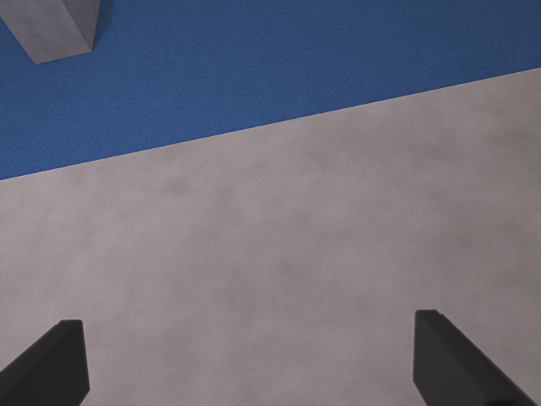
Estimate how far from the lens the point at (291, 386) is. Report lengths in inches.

It's about 8 in away.

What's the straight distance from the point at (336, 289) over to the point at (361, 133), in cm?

It comes to 11 cm.

